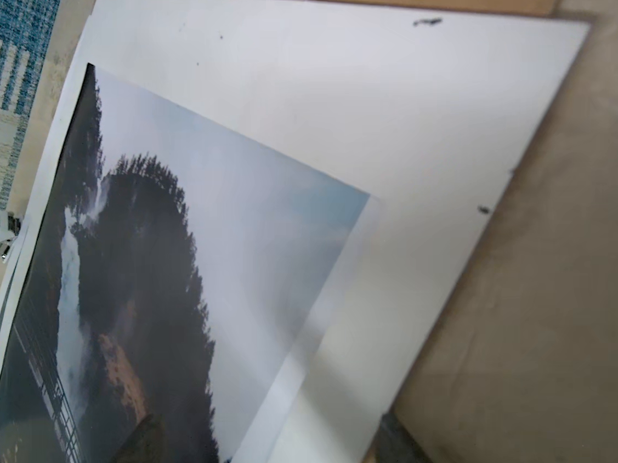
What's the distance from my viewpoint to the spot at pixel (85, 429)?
~20.0 cm.
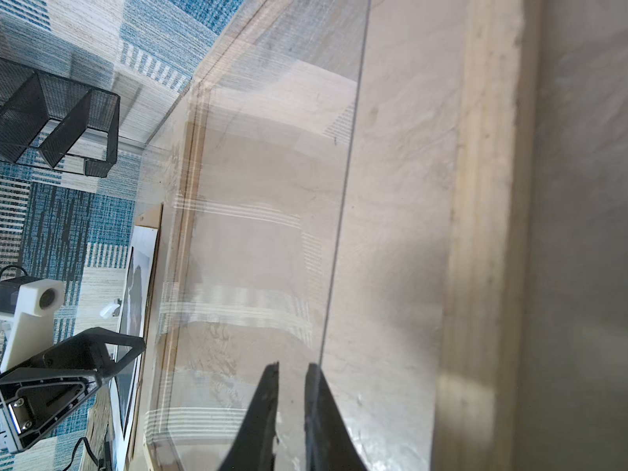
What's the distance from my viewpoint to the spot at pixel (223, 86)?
~29.0 cm.
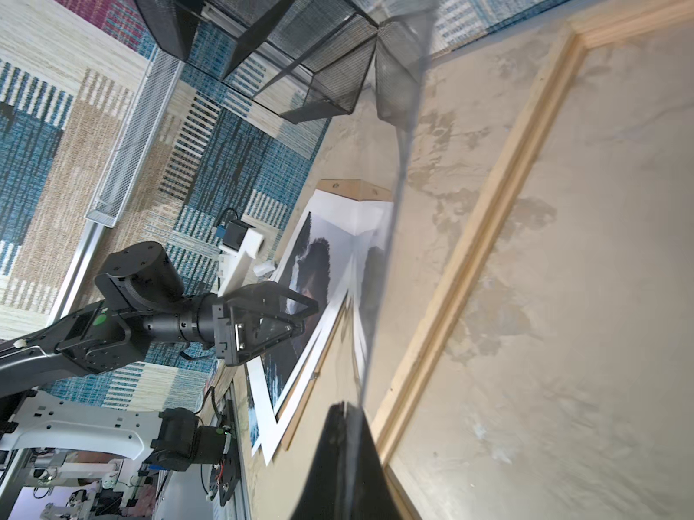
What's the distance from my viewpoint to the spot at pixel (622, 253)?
~18.6 cm.
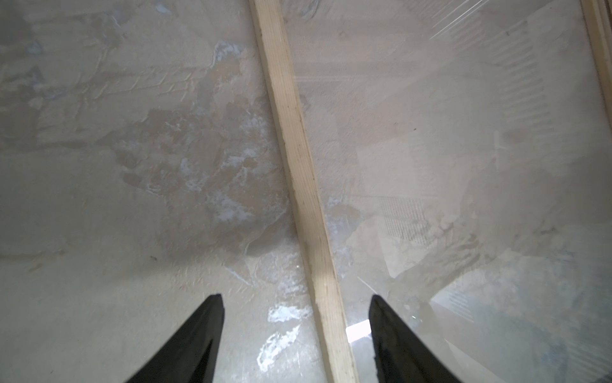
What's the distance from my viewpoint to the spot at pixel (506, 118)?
~18.2 cm.
